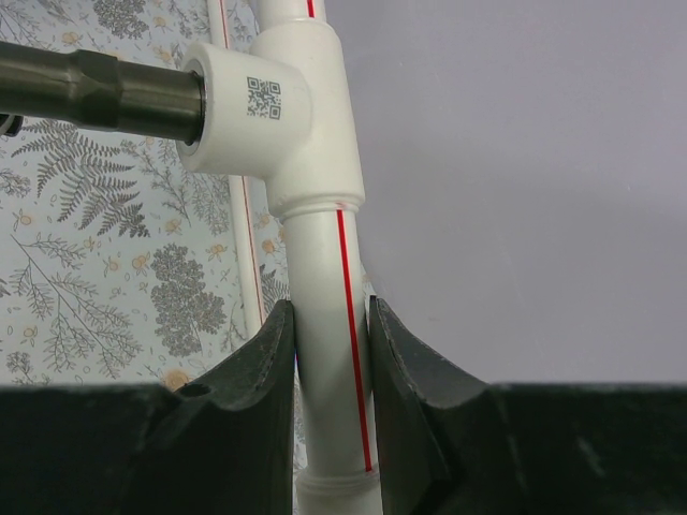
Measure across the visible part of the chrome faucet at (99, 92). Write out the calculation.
Physical size ≈ 1.8 cm
Endpoints: (95, 127), (105, 55)
Size in pixels = √((105 − 95)² + (127 − 55)²) = 73 px
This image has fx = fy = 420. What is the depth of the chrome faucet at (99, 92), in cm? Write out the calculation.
Distance from the camera = focal length × physical size ÷ size in pixels = 420 × 1.8 ÷ 73 = 10.4 cm
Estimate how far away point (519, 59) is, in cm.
45.6
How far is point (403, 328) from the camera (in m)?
0.112
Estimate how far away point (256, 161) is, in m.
0.126
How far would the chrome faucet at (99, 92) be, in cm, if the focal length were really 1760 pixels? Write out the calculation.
Distance from the camera = focal length × physical size ÷ size in pixels = 1760 × 1.8 ÷ 73 = 43.4 cm
